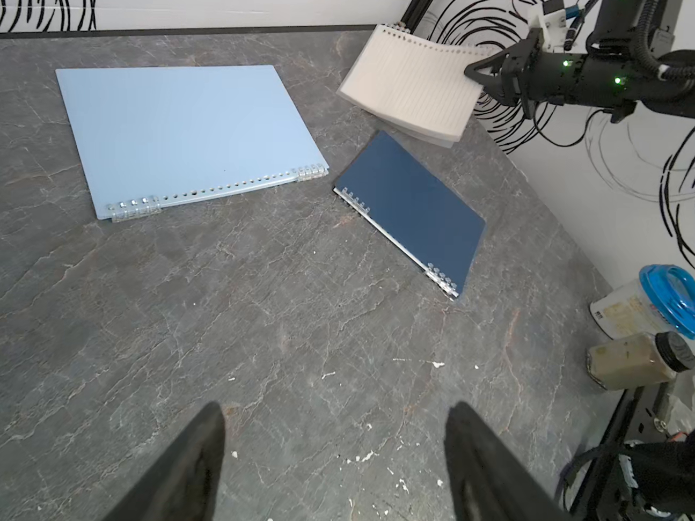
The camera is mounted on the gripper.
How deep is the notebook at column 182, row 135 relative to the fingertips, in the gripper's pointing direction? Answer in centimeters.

34 centimeters

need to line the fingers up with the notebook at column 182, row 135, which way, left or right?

left

